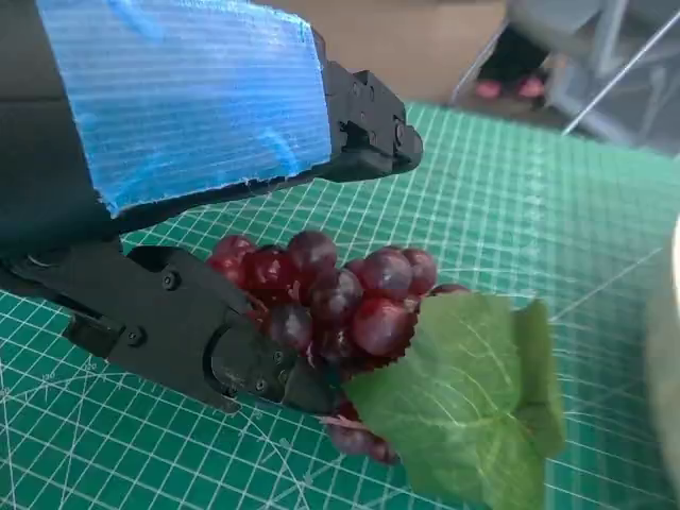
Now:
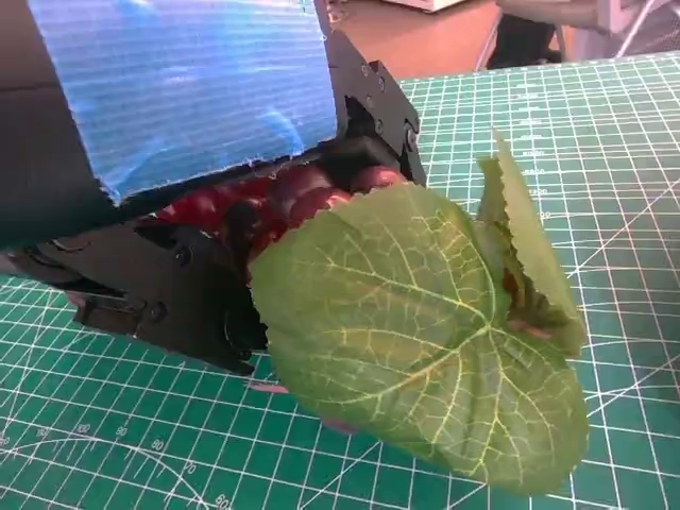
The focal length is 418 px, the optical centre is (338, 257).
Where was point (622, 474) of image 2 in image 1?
[561, 469]
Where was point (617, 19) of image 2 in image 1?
[604, 64]
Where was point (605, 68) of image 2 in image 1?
[600, 150]
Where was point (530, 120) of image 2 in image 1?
[538, 182]
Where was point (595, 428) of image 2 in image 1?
hidden
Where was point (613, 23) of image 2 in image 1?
[600, 67]
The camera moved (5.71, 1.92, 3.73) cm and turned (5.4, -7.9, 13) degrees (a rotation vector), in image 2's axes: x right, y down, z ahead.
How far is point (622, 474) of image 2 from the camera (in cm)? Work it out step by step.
Same point in image 1: (561, 469)
Lens distortion: small
With the camera's turn undone = (561, 469) rotated by (-5.4, 7.9, -13) degrees = (711, 473)
Disparity in x = 711 - 622 = 89 px
Pixels from centre = 711 - 338 = 373 px
Depth = (focal length * move right - pixels from centre * move ahead) / disparity = (418 * 5.71 - 373 * 3.73) / 89 = (2386.78 - 1391.29) / 89 = 995.49 / 89 = 11.2 cm
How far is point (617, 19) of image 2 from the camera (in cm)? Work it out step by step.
Same point in image 1: (604, 64)
Lens distortion: small
With the camera's turn undone = (604, 64) rotated by (-5.4, 7.9, -13) degrees = (627, 31)
Disparity in y = 31 - 19 = 12 px
Pixels from centre = 31 - 257 = -226 px
Depth = (focal length * move down - pixels from centre * move ahead) / disparity = (418 * 1.92 - (-226) * 3.73) / 12 = (802.56 - (-842.98)) / 12 = 1645.54 / 12 = 137.1 cm
